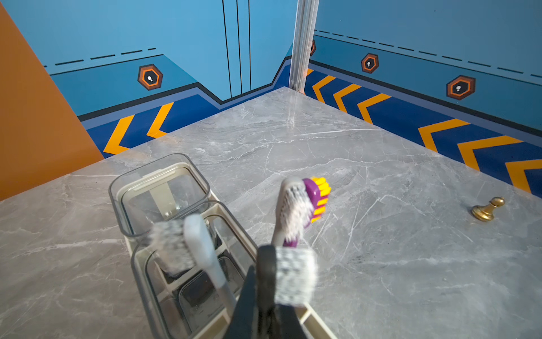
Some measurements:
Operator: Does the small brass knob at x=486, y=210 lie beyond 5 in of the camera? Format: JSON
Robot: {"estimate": true}
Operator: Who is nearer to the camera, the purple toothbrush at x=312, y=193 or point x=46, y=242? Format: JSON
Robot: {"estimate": "purple toothbrush at x=312, y=193"}
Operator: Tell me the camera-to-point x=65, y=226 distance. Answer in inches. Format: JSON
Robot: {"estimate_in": 10.6}
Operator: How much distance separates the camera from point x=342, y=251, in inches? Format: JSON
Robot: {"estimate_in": 10.2}
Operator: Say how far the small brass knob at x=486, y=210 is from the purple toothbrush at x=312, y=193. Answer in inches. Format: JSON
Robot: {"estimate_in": 15.3}
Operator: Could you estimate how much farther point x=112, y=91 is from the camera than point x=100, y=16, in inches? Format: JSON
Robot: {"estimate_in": 2.1}
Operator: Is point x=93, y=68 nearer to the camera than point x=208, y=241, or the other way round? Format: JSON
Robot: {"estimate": "point x=208, y=241"}
